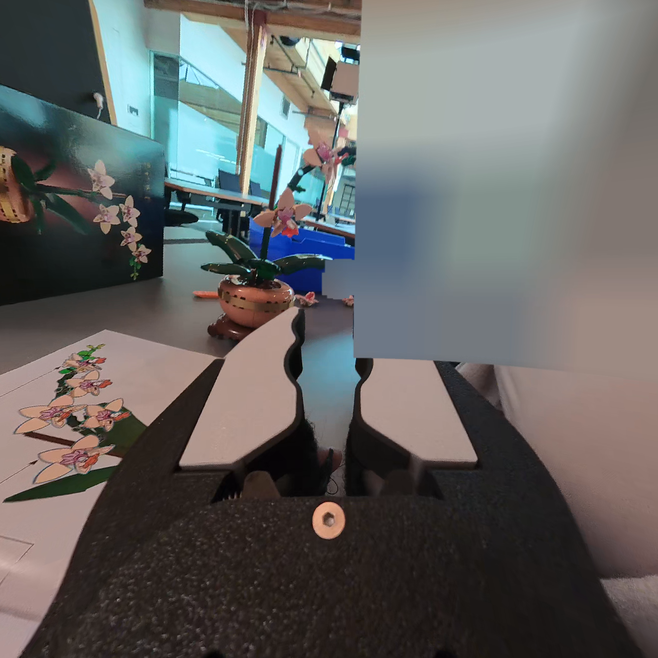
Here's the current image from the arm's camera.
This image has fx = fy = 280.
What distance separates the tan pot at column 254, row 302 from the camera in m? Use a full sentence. The camera sees the tan pot at column 254, row 302 at a depth of 0.27 meters.
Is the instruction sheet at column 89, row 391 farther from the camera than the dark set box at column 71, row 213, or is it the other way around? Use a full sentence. Looking at the instruction sheet at column 89, row 391 and the dark set box at column 71, row 213, the one further back is the dark set box.
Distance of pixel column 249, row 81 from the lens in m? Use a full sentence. Relative to the camera, pixel column 249, row 81 sits at a depth of 3.98 meters.
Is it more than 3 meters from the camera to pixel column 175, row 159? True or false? true
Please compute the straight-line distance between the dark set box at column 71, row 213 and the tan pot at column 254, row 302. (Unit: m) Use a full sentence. As the crow flies, the dark set box at column 71, row 213 to the tan pot at column 254, row 302 is 0.23 meters.
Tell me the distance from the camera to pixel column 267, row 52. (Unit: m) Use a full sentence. The estimated depth of pixel column 267, row 52 from the camera is 4.90 meters.
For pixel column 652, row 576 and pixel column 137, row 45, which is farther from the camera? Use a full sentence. Of pixel column 652, row 576 and pixel column 137, row 45, the more remote from the camera is pixel column 137, row 45.
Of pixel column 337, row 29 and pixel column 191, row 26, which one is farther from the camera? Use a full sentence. Comparing pixel column 337, row 29 and pixel column 191, row 26, the more distant object is pixel column 191, row 26.
